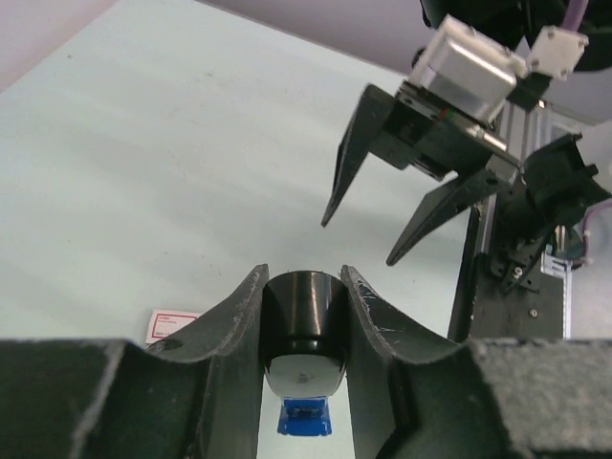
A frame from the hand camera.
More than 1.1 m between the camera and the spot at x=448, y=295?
No.
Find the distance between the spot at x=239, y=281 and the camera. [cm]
44.8 cm.
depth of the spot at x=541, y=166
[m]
0.447 m.
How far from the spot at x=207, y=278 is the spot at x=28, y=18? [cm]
47.3 cm.
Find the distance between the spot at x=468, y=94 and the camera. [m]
0.197 m.
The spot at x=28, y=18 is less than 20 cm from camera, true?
No.
